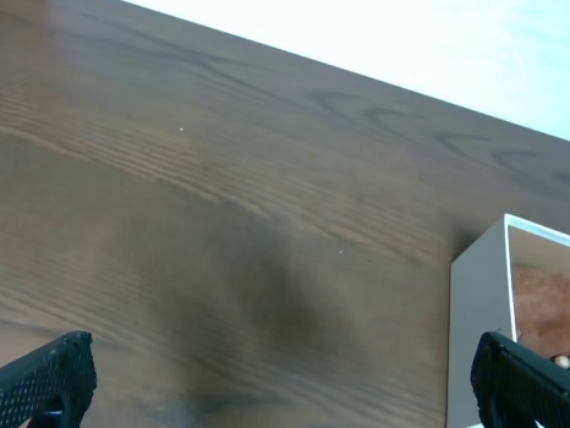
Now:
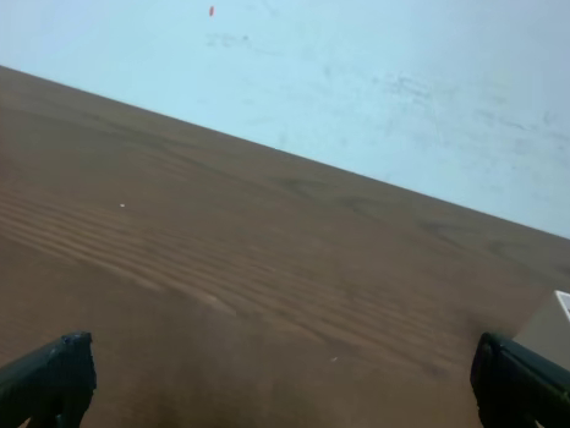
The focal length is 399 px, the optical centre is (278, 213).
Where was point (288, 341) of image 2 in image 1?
[308, 238]
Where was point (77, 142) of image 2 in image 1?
[135, 66]
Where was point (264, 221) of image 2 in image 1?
[294, 138]
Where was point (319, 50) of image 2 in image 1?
out of view
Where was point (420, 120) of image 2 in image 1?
[445, 32]
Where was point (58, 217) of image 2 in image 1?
[135, 142]
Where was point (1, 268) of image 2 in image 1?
[107, 187]
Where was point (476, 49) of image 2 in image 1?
out of view
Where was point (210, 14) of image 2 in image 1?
out of view
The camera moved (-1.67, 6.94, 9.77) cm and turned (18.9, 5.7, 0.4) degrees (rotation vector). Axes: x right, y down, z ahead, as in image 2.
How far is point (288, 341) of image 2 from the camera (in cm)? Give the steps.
Same point in image 1: (308, 238)
Lens distortion: small
With the camera's turn undone = (308, 238) rotated by (-18.9, -5.7, -0.4) degrees = (269, 378)
Disparity in y = 378 - 341 = 37 px
Pixels from centre = 378 - 213 = 165 px
Depth = (focal length * move down - pixels from centre * move ahead) / disparity = (399 * 6.94 - 165 * 9.77) / 37 = (2769.06 - 1612.05) / 37 = 1157.01 / 37 = 31.3 cm
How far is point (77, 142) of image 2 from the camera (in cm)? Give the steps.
Same point in image 1: (135, 66)
Lens distortion: small
With the camera's turn undone = (135, 66) rotated by (-18.9, -5.7, -0.4) degrees = (98, 202)
Disparity in y = 202 - 142 = 60 px
Pixels from centre = 202 - 213 = -11 px
Depth = (focal length * move down - pixels from centre * move ahead) / disparity = (399 * 6.94 - (-11) * 9.77) / 60 = (2769.06 - (-107.47)) / 60 = 2876.53 / 60 = 47.9 cm
